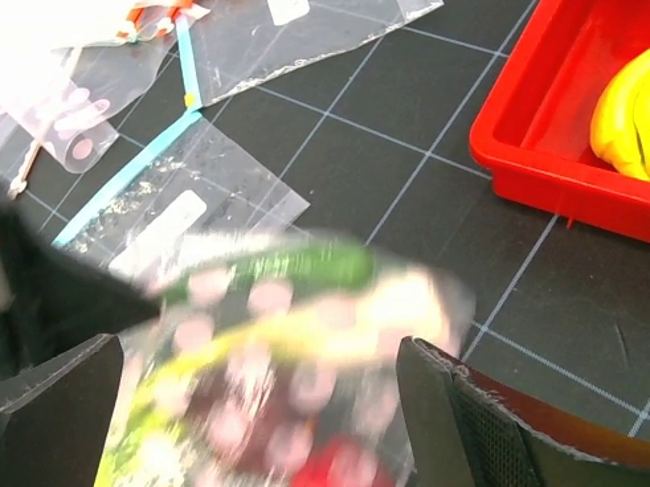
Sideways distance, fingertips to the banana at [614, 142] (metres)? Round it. Just about 0.22 metres right.
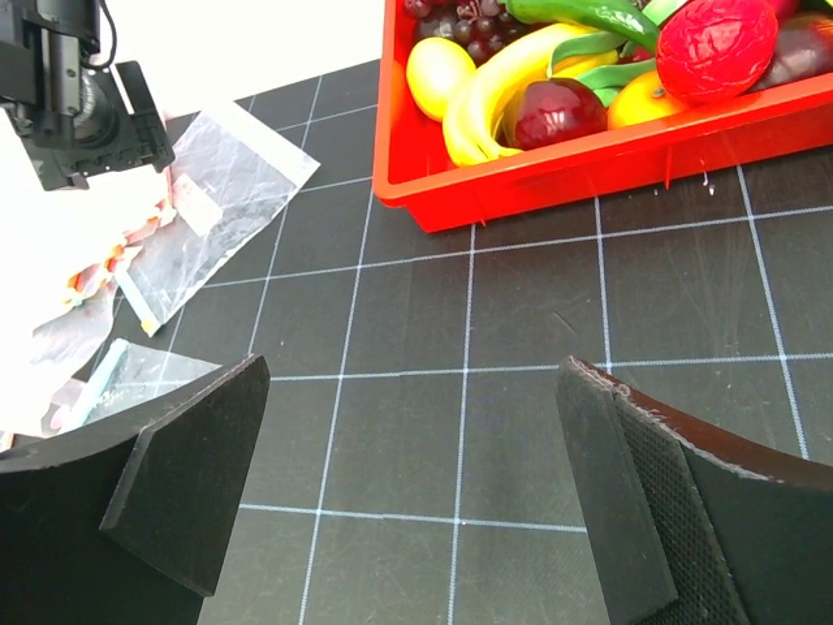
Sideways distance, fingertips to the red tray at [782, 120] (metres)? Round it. Just about 0.24 metres right.
